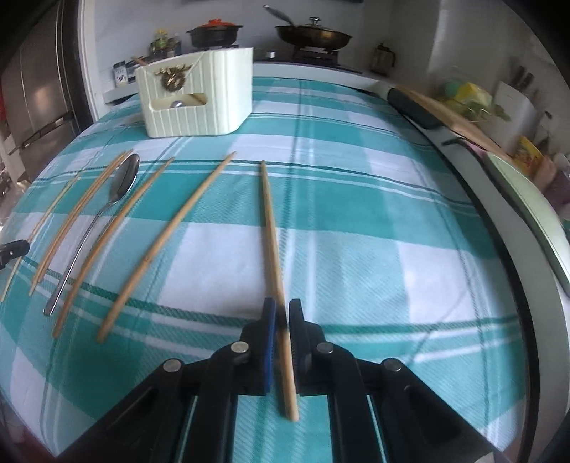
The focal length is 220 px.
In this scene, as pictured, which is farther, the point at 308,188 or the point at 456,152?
the point at 456,152

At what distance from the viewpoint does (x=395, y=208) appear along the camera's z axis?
20.0 cm

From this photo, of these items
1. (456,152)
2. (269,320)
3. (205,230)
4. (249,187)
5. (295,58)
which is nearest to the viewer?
(269,320)

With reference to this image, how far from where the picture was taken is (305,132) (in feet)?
0.95

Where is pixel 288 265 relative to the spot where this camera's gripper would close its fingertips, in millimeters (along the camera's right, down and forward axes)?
(4, -23, 25)

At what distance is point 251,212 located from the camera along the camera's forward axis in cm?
18.3

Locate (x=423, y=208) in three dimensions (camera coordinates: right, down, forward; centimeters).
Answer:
(15.8, -4.2, 20.5)

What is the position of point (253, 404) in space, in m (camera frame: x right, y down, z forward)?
(-0.015, 0.087, 0.097)

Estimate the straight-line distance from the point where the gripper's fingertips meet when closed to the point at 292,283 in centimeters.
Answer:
2.1

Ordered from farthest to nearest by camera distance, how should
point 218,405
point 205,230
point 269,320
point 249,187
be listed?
point 249,187 > point 205,230 > point 269,320 > point 218,405

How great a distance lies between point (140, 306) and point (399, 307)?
18.4cm

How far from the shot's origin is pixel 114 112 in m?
0.42

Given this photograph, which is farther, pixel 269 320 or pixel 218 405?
pixel 269 320

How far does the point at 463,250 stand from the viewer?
173 mm

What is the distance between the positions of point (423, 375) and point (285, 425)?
0.311 ft

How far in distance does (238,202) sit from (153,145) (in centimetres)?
19.9

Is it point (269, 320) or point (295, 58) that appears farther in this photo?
point (295, 58)

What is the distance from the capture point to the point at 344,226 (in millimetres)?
180

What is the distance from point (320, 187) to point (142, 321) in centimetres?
19.4

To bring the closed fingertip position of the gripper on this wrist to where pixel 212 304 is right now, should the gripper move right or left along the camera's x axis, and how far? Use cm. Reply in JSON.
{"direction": "left", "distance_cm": 4.5}

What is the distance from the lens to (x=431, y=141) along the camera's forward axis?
319mm

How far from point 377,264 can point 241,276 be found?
0.10 meters

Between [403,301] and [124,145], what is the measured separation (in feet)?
1.41

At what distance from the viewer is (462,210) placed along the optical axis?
0.21 m

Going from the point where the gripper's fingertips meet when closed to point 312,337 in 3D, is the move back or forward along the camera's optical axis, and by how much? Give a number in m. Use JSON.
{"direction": "back", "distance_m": 0.048}

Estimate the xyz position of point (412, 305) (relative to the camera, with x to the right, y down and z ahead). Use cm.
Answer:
(9.8, 4.4, 13.7)

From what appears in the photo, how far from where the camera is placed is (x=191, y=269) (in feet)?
0.48
